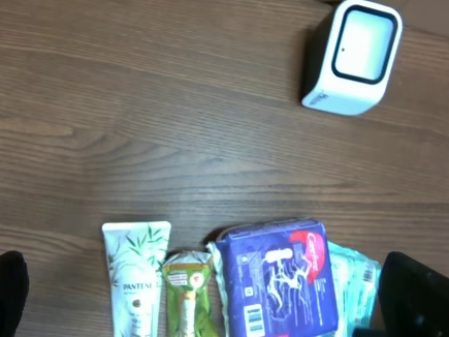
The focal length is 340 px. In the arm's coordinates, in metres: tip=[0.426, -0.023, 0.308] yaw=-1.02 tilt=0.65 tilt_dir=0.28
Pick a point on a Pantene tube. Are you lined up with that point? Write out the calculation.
Pantene tube: pixel (135, 240)
Where the gripper would land if lowered vertically: (144, 222)
Error right in the image ~ -0.010 m
Error up in the image ~ -0.020 m
Image right, in the arm's axes = (cos(yaw), sin(yaw)) = (cos(-1.02), sin(-1.02)) = (0.523, -0.852)
Image up, in the arm's axes = (-sin(yaw), cos(yaw)) = (0.852, 0.523)
Move = error right * image right + error up * image up = -0.010 * (0.523, -0.852) + (-0.020) * (0.852, 0.523) = (-0.022, -0.002) m
Target = tip + move = (0.426, -0.023) + (-0.022, -0.002) = (0.404, -0.025) m
Distance to move = sqrt((-0.022)**2 + (-0.002)**2) = 0.022 m
Lined up (within 0.02 m)? 0.022 >= 0.02, so no
